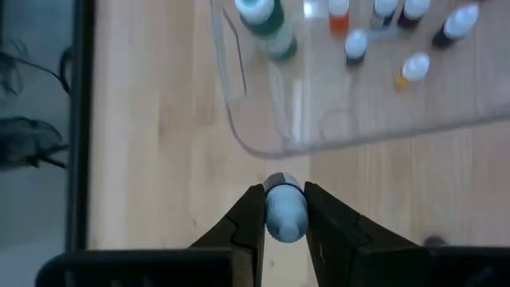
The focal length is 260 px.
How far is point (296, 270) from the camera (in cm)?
26.6
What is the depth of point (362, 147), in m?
0.250
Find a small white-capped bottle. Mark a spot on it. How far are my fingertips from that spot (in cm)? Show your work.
Where the fingertips would meet: pixel (281, 191), depth ~ 11.0 cm
Small white-capped bottle: pixel (456, 29), depth ~ 19.2 cm
Ahead = object depth - fingertip depth = 19.2 - 11.0 = 8.2 cm
Right of the fingertips ~ 14.0 cm
Down from the fingertips ~ -10.7 cm
Distance = sqrt(ahead**2 + right**2 + down**2) = sqrt(8.2**2 + 14.0**2 + (-10.7)**2) = 19.4 cm
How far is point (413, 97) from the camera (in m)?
0.238
